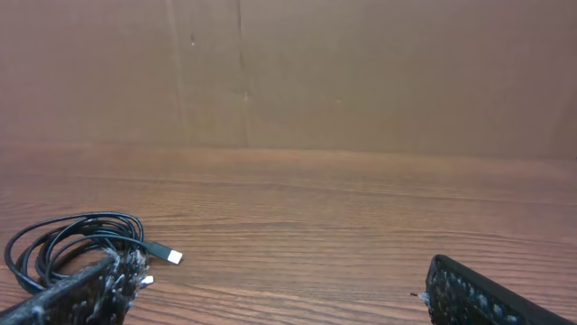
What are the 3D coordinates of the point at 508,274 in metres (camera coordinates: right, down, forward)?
(0.249, 0.127, 0.325)

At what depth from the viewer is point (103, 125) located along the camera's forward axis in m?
0.685

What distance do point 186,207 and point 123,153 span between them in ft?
0.976

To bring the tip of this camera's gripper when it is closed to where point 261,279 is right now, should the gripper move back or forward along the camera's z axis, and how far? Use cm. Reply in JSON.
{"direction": "forward", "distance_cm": 23.2}

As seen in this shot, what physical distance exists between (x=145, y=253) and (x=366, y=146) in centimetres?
46.2

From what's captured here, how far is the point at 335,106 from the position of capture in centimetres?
60.0

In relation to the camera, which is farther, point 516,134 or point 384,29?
point 516,134

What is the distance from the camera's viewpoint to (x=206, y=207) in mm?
456

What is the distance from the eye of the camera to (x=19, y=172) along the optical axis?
57.0cm

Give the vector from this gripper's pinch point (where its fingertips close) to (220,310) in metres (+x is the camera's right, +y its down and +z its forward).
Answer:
(-0.065, 0.114, 0.197)

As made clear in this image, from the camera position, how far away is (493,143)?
1.943 feet

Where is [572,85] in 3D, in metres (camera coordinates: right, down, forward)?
(0.524, -0.139, 0.530)

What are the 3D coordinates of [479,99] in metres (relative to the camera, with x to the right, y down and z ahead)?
(0.374, -0.119, 0.561)

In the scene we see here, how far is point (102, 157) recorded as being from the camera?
0.631 m

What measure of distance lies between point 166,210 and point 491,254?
1.466ft

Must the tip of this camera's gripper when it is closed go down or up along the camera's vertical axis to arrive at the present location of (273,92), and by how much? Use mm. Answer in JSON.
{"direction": "up", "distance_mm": 177}

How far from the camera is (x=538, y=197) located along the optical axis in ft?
1.529

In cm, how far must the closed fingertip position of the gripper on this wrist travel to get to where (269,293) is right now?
23.9

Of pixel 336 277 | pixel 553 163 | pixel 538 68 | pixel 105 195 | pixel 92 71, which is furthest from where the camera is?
pixel 92 71

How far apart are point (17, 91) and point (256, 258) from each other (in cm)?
72.6

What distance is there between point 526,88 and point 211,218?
2.008 ft

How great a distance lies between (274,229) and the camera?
1.323 feet

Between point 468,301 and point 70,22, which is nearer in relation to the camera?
point 468,301

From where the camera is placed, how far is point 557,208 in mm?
437

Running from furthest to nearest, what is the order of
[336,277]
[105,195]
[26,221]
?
1. [105,195]
2. [26,221]
3. [336,277]

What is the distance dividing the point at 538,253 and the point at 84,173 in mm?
739

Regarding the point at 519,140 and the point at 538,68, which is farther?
the point at 519,140
